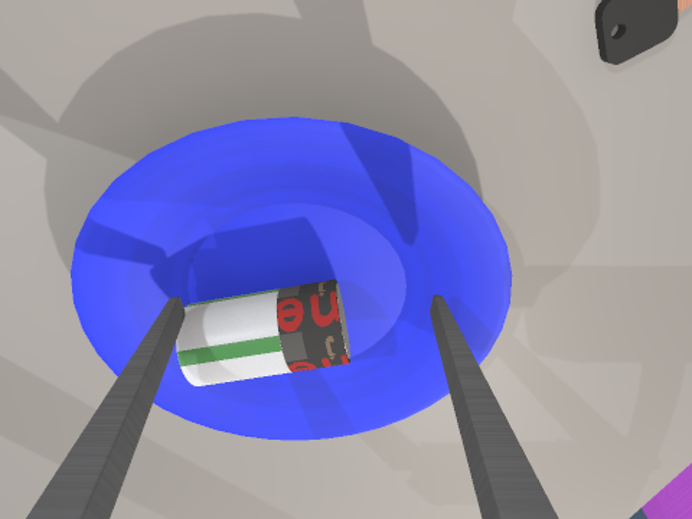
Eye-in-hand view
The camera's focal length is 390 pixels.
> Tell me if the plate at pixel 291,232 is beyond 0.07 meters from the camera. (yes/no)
yes
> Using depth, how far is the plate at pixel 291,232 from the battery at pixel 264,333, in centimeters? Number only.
3.9
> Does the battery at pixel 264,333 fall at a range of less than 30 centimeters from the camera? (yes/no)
yes
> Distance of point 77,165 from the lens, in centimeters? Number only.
12.9
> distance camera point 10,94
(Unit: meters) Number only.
0.114
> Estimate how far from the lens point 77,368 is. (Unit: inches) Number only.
7.4
